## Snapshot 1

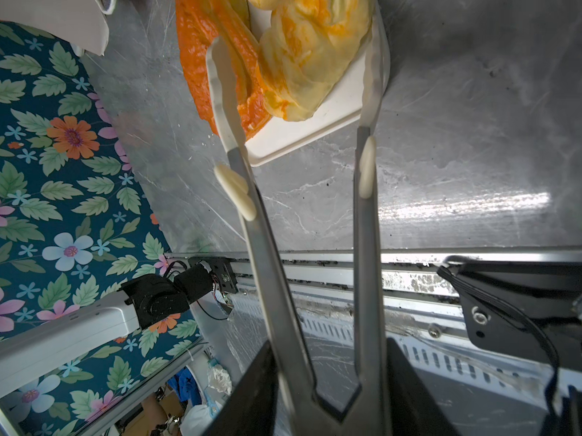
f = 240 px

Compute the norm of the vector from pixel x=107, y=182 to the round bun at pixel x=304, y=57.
79.1 cm

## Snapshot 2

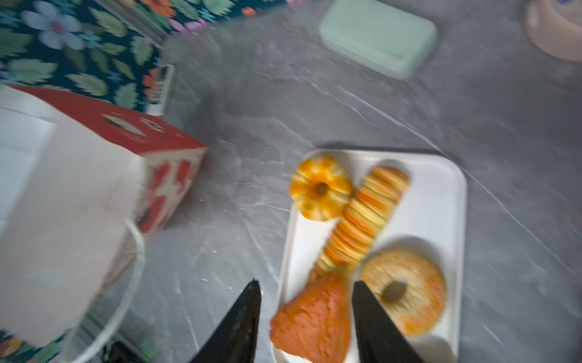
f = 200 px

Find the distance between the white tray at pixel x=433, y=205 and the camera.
25.8 cm

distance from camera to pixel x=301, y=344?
23.3 cm

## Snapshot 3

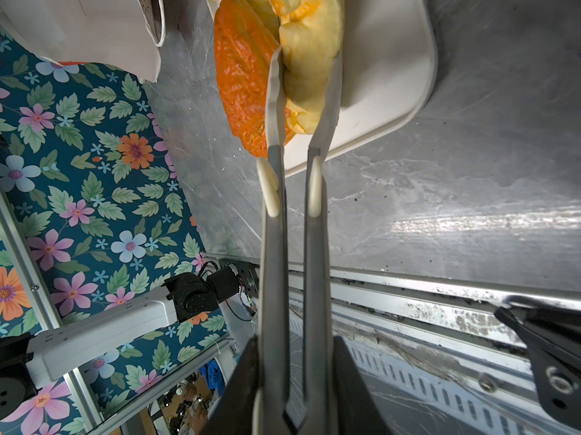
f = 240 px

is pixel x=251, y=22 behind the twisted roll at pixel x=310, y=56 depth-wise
yep

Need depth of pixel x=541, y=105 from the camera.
12.1 cm

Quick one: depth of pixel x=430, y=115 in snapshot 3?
16.1 cm

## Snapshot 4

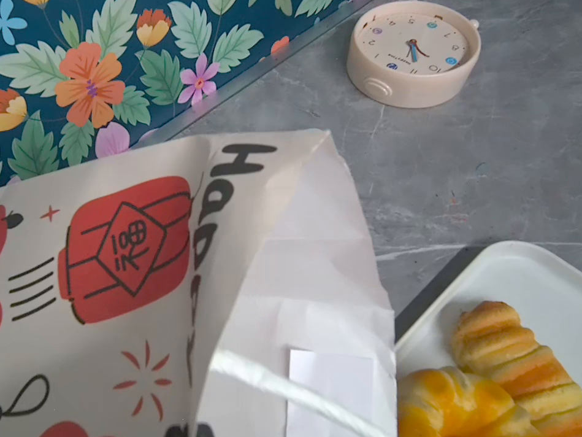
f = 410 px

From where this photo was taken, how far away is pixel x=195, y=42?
42.8 cm

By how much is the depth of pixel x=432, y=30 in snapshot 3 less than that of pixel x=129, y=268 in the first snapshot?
63.5 cm

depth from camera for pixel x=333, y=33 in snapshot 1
14.6 cm

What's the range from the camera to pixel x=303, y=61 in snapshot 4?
50.3 cm

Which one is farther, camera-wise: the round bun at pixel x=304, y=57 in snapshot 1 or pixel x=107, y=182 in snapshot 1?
pixel x=107, y=182 in snapshot 1

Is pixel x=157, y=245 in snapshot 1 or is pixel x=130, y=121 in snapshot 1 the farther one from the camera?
pixel x=157, y=245 in snapshot 1

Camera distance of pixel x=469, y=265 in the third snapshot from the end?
23.6 cm

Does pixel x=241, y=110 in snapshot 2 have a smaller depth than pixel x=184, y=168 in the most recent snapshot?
nope

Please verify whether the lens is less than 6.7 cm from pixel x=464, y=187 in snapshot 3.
nope

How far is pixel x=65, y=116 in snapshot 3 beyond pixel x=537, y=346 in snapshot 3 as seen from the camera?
53.5 cm

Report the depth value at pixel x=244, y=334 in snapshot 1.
57.9 cm

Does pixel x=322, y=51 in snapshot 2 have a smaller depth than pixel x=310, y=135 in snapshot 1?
nope

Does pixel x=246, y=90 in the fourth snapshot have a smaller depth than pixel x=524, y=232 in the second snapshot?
nope

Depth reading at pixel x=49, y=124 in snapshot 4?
34.4 cm

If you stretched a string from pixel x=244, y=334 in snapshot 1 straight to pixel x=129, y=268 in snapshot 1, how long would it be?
41.8 cm

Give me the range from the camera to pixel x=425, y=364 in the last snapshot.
32.4 cm

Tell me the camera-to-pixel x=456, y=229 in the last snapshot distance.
39.4 cm

